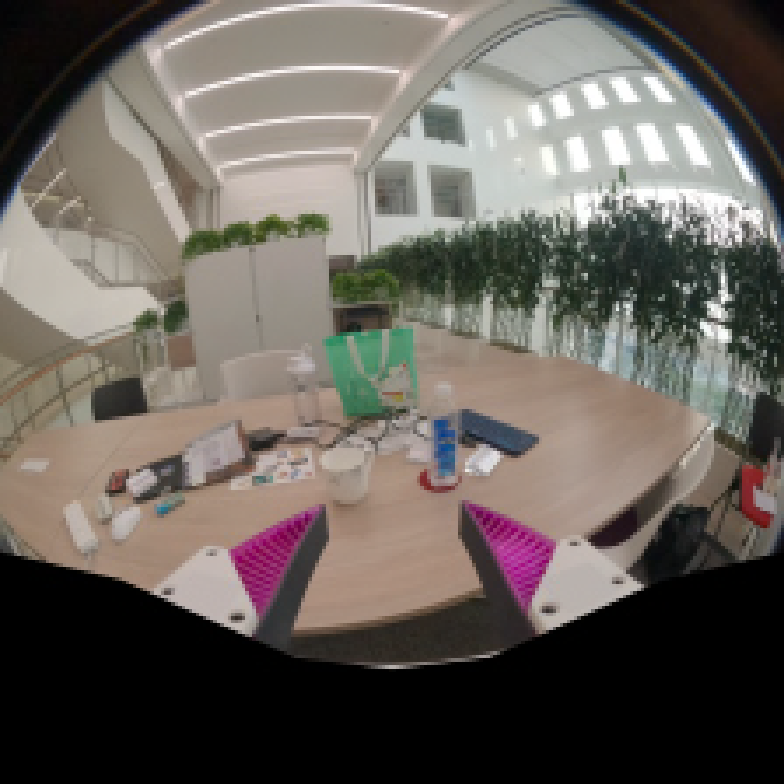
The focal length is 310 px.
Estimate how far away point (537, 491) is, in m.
0.55
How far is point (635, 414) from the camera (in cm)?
80.8
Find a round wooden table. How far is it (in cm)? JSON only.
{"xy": [561, 449], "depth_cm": 69.0}
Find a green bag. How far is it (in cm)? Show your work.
Position in the image: (372, 372)
Opposite edges: (333, 378), (413, 368)
Apparent span = sqrt((413 - 333)^2 + (378 - 368)^2) = 81 px
Actual span: about 25.1 cm
Distance from the camera = focal length * actual span / apparent span = 310 * 25.1 / 81 = 96.1 cm
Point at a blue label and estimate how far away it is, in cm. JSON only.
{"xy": [442, 449], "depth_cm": 56.4}
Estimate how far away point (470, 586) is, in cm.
36.5
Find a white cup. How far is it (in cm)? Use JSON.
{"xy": [348, 474], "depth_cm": 53.5}
